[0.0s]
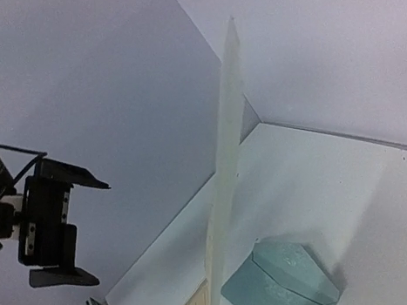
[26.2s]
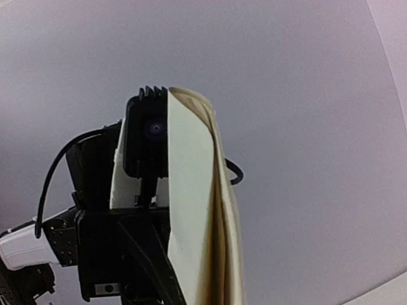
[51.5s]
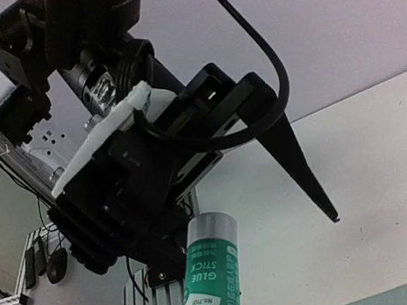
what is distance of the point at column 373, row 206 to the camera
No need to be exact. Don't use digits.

forty-five centimetres

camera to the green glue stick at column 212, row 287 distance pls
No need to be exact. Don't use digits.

nine centimetres

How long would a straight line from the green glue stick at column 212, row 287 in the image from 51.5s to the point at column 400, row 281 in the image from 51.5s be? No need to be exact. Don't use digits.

forty centimetres

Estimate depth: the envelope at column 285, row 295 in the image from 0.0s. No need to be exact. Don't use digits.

forty-seven centimetres

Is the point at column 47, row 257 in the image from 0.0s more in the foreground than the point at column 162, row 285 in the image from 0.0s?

yes

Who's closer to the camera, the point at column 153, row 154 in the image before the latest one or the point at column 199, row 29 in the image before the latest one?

the point at column 153, row 154 in the image before the latest one

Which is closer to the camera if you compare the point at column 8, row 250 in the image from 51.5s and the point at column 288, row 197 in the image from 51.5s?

the point at column 288, row 197 in the image from 51.5s

